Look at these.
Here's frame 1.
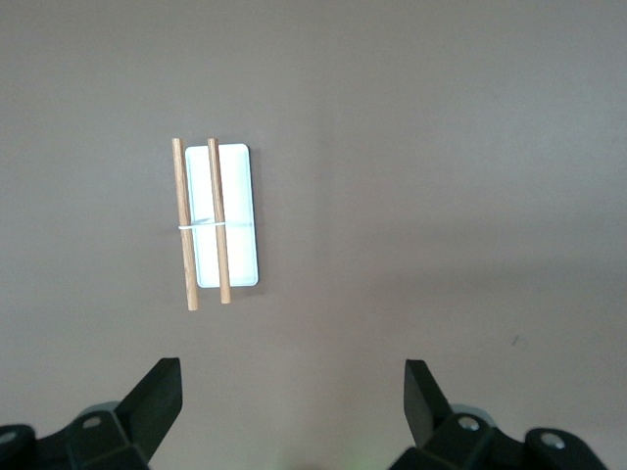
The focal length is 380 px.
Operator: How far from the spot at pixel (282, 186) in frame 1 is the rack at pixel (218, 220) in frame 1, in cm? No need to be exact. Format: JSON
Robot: {"value_cm": 14}
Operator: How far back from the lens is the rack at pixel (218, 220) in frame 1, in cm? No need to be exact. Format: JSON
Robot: {"value_cm": 56}
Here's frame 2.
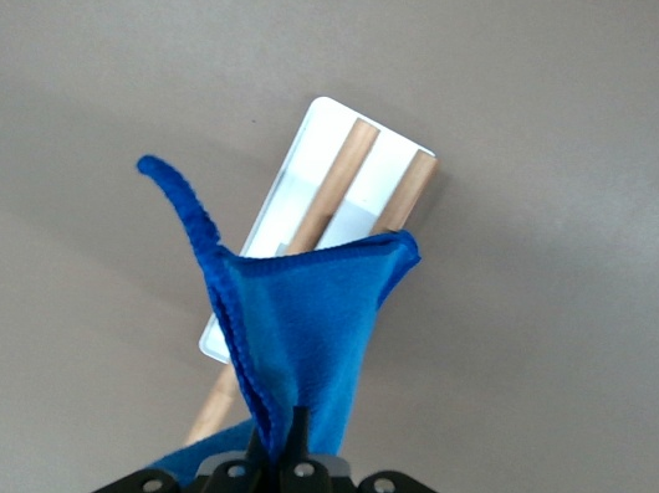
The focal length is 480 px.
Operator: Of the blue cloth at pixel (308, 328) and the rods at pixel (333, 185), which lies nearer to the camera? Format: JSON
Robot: {"value": "blue cloth"}
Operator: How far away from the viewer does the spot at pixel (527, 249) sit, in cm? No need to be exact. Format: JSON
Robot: {"value_cm": 40}
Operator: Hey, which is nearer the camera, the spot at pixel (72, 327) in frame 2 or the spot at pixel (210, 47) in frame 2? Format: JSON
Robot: {"value": "spot at pixel (210, 47) in frame 2"}
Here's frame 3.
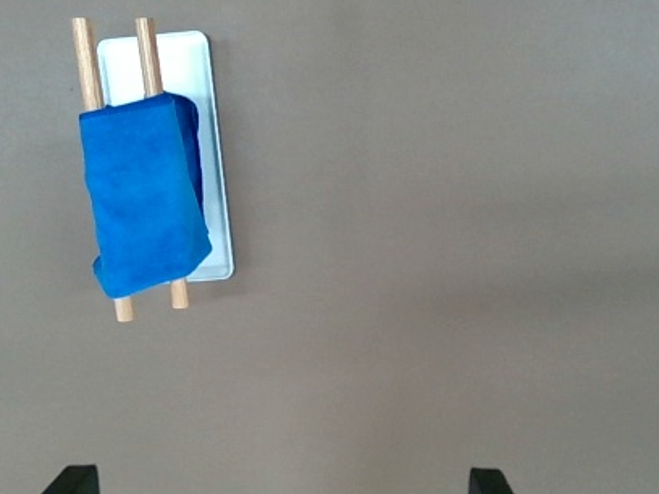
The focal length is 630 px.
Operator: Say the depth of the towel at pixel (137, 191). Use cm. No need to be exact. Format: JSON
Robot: {"value_cm": 51}
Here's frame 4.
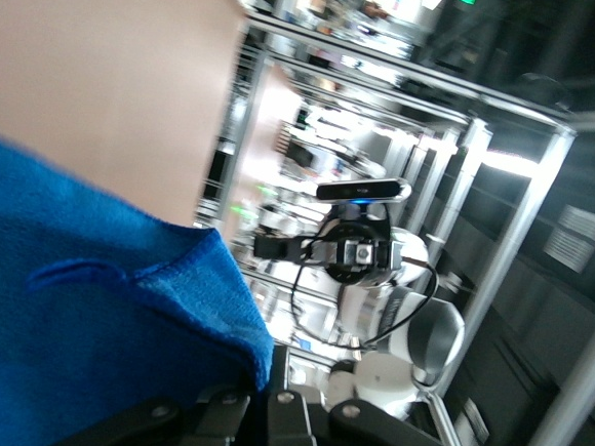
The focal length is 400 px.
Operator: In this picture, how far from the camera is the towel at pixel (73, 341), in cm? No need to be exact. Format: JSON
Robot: {"value_cm": 20}
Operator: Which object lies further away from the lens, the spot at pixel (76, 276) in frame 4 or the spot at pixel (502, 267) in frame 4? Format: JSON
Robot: {"value": "spot at pixel (502, 267) in frame 4"}
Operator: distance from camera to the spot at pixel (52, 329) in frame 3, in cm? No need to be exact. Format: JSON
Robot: {"value_cm": 66}
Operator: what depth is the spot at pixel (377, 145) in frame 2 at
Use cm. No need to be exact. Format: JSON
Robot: {"value_cm": 38}
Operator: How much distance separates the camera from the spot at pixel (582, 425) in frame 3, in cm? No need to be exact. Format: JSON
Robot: {"value_cm": 67}
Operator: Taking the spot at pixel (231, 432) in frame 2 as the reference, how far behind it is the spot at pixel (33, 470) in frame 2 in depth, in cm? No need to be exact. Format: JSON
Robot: {"value_cm": 32}
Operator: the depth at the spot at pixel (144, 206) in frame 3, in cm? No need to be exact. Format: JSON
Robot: {"value_cm": 51}
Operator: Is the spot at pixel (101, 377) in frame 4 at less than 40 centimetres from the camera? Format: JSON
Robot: {"value": true}
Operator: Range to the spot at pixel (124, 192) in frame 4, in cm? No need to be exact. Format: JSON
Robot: {"value_cm": 87}
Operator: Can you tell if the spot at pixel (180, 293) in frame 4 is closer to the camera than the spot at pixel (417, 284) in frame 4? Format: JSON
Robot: {"value": true}
